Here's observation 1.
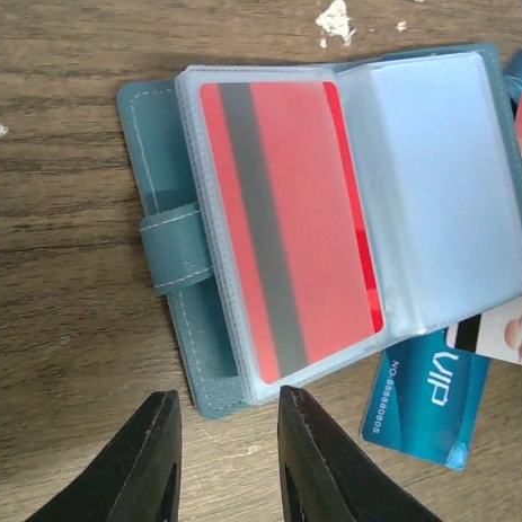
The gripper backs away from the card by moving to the left.
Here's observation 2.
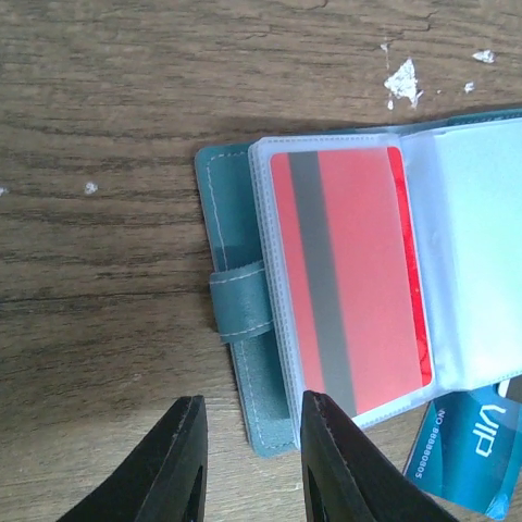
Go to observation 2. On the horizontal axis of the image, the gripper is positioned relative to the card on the left.
